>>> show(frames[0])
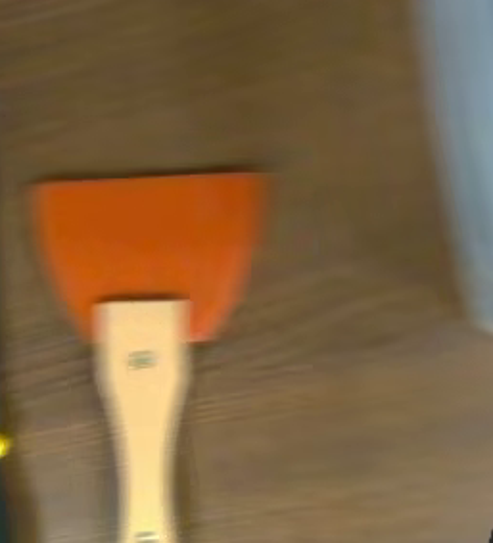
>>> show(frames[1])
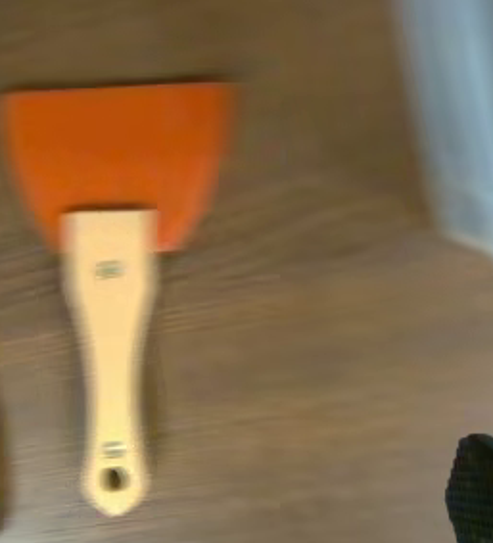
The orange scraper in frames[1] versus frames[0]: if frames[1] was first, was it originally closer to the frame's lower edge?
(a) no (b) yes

a

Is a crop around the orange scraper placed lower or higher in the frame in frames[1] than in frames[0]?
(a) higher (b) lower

a

